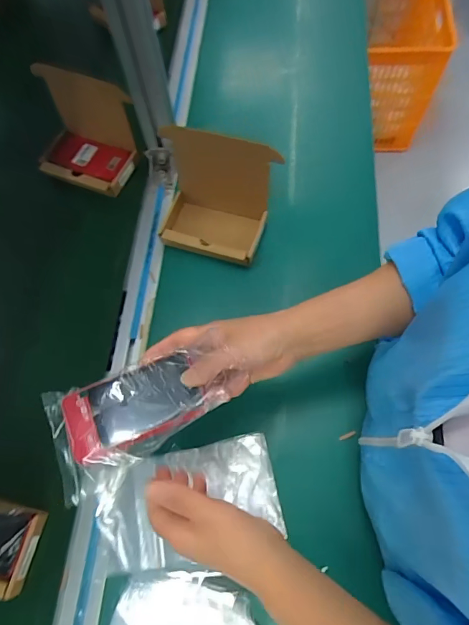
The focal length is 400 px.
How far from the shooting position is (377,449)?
32.9 cm

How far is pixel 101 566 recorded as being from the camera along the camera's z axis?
1.392 feet

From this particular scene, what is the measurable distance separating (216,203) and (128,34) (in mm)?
224

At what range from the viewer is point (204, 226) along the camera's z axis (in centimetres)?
61.0

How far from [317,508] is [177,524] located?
17.6 cm

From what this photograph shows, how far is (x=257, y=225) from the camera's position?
0.585 metres

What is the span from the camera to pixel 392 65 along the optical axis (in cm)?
141.5

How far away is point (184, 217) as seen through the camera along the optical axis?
0.605 metres

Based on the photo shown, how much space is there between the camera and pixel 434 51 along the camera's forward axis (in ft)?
4.627

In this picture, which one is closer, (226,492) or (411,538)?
(411,538)

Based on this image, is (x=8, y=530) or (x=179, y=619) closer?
(x=179, y=619)

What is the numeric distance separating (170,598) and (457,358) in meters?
0.364

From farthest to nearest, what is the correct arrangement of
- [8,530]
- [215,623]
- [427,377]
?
[8,530], [215,623], [427,377]

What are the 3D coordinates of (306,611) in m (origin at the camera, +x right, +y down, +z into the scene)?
(0.049, 0.202, 0.273)

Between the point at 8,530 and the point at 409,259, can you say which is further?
the point at 8,530

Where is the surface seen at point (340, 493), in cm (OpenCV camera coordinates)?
(11.4, 19.5, 43.5)

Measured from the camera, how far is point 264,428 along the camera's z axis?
0.467 meters

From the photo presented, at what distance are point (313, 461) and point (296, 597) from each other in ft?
0.595

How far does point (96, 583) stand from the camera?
1.373ft

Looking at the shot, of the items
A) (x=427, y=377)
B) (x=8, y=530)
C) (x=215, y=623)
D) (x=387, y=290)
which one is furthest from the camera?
(x=8, y=530)

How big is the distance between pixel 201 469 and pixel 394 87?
1.587 m

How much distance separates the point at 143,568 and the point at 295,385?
251 millimetres

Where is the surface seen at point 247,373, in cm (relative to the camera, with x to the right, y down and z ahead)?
(1.1, 5.4, 35.9)
